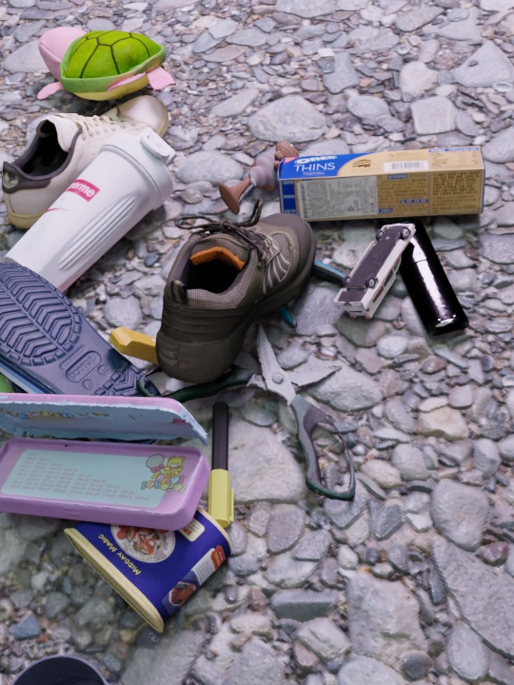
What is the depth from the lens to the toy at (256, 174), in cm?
98.2
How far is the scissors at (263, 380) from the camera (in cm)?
79.9
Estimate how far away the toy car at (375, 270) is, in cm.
87.2
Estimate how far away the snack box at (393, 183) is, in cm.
91.9
